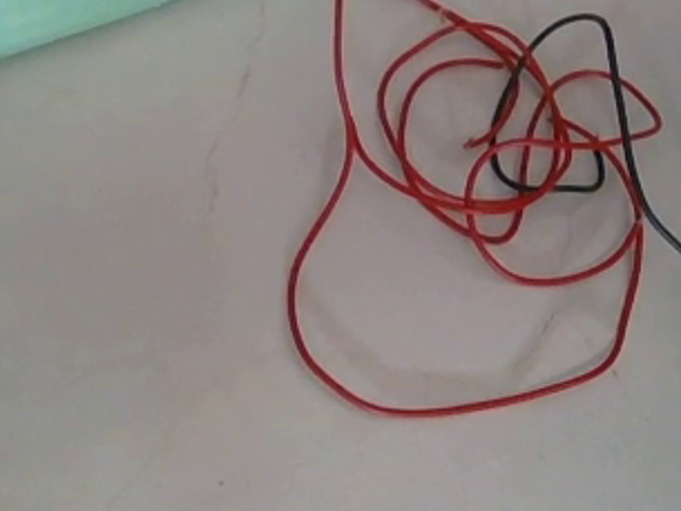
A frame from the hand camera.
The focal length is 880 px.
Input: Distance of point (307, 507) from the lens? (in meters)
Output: 0.338m.
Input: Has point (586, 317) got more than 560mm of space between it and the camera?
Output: No
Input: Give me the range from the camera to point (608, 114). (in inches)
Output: Its depth is about 17.2in.
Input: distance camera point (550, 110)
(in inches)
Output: Point (550, 110) sits about 16.8in away.
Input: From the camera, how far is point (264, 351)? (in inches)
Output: 14.2in.
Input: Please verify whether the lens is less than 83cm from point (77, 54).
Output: Yes
